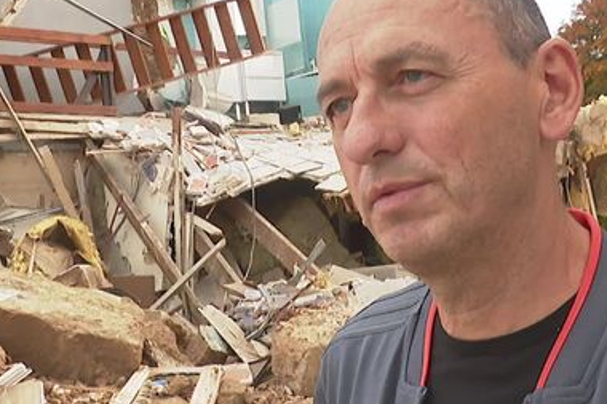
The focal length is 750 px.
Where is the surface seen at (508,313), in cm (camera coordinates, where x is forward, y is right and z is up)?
(132, 36, -20)

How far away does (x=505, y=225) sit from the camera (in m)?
1.26

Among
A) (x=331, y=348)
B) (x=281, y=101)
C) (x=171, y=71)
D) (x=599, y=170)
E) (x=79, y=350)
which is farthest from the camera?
(x=281, y=101)

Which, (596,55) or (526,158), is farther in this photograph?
(596,55)

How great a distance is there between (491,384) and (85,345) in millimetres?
4478

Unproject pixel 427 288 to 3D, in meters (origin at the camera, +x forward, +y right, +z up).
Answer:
(1.60, 0.26, -0.18)

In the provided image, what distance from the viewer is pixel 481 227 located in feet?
4.06

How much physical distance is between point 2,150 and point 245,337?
15.4 feet

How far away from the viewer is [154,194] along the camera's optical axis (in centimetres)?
1009

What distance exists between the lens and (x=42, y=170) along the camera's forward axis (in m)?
9.85

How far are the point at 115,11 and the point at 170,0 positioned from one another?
1.86 meters

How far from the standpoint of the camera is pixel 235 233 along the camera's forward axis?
1127 centimetres

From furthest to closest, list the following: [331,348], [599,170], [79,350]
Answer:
1. [599,170]
2. [79,350]
3. [331,348]

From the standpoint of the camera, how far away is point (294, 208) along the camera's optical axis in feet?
40.4

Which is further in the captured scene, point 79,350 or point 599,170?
point 599,170

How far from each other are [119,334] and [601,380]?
15.5 ft

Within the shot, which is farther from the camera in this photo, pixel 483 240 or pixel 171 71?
pixel 171 71

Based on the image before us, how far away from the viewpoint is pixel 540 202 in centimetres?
130

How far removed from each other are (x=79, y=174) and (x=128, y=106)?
4.07 m

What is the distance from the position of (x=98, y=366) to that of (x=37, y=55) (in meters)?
7.92

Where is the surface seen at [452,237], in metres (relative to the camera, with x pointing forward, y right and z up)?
(1.24, 0.24, -0.06)

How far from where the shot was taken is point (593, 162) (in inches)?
374

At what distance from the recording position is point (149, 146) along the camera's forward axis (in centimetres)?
1038
